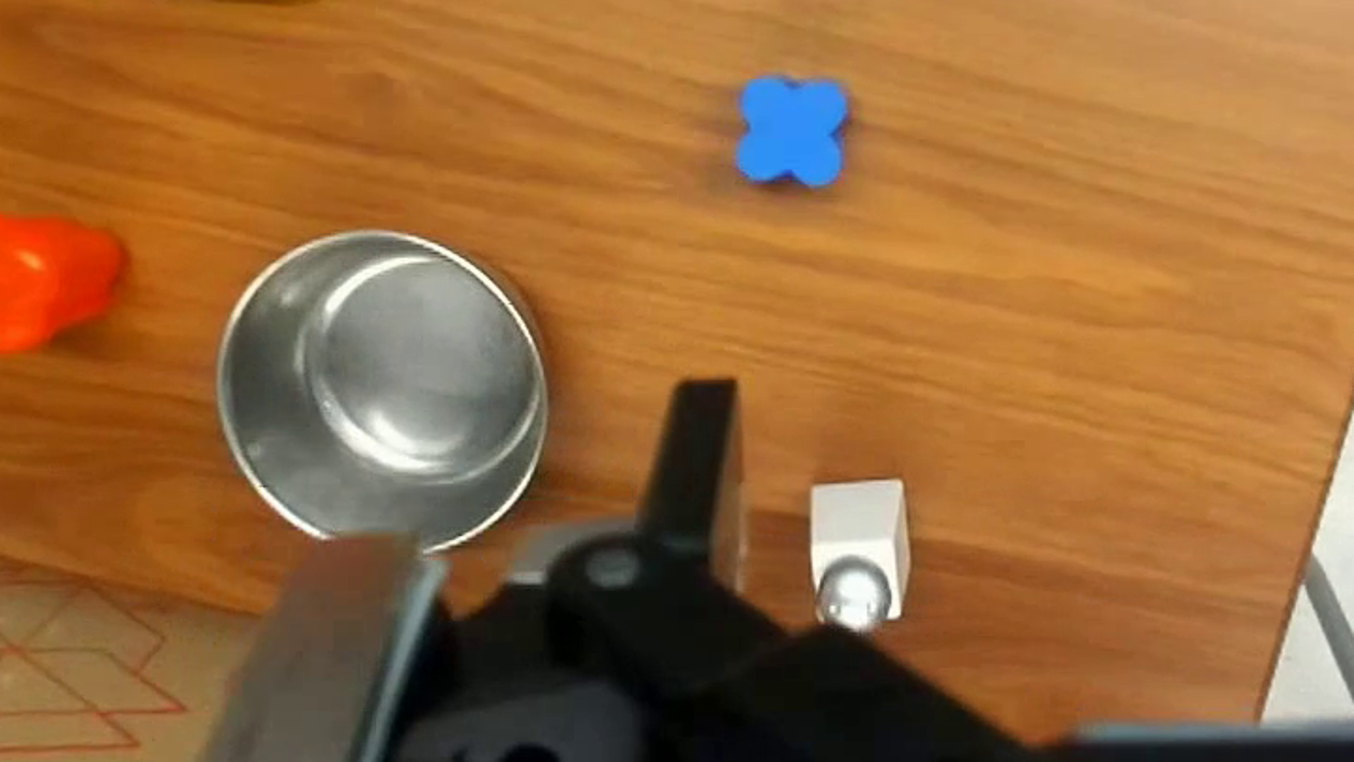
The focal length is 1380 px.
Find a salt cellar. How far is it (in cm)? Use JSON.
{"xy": [860, 523], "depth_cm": 49.8}
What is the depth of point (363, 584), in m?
0.112
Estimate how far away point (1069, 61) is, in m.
0.502
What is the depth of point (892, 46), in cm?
50.4
